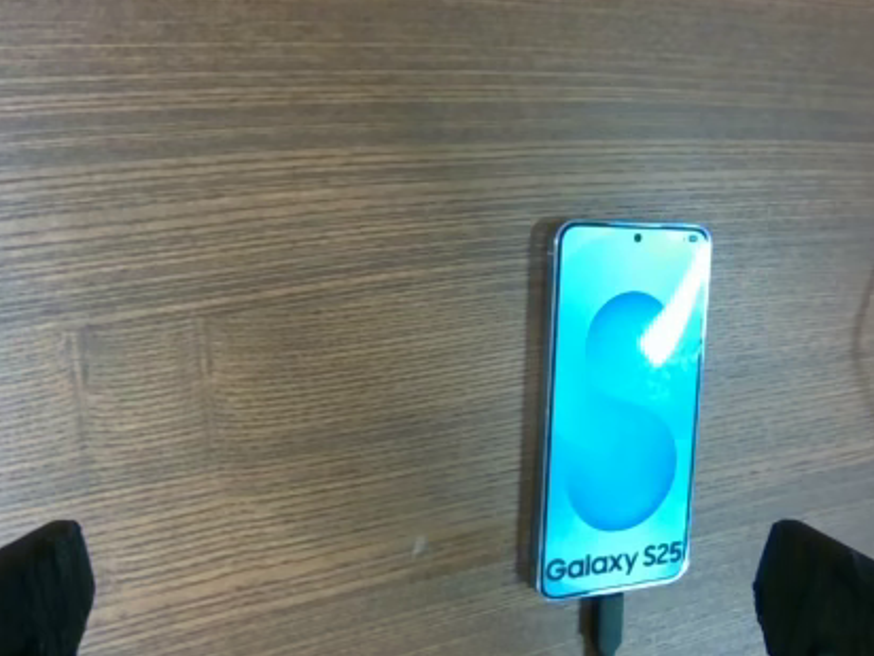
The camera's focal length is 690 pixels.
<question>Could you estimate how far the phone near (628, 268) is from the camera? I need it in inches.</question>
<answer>10.2 in</answer>
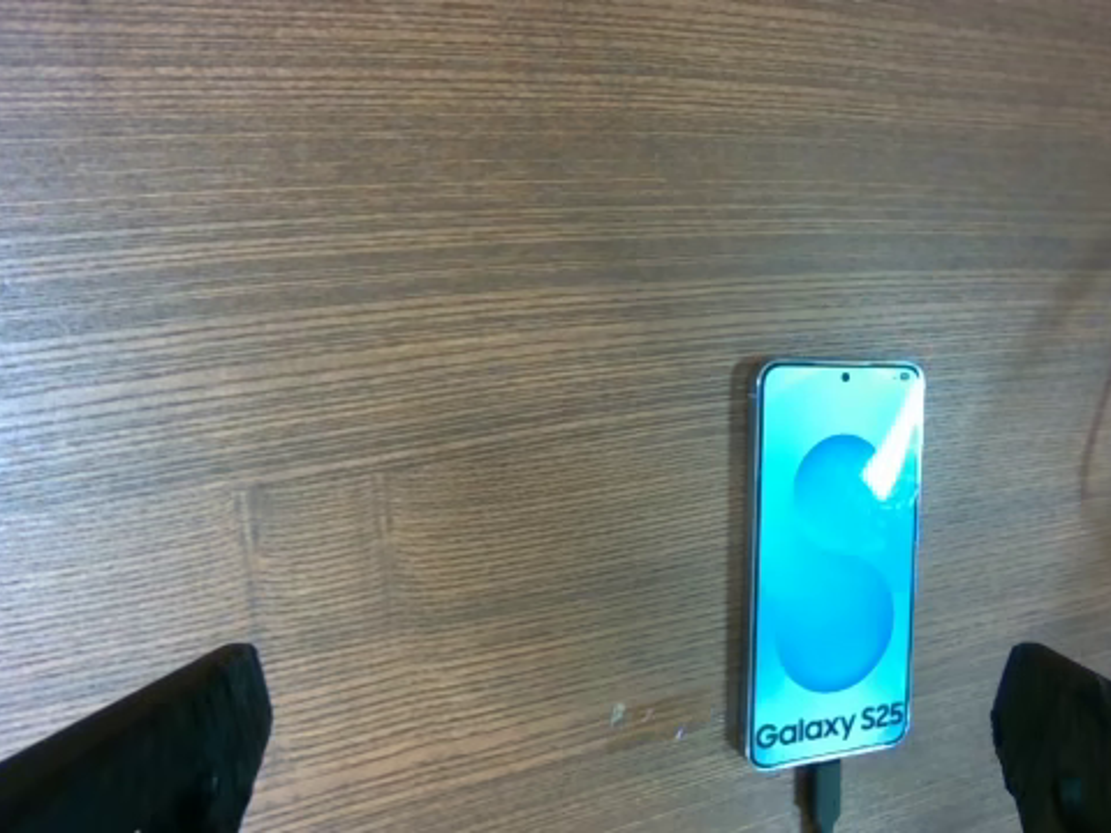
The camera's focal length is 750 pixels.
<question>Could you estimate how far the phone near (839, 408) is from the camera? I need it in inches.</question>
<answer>10.5 in</answer>
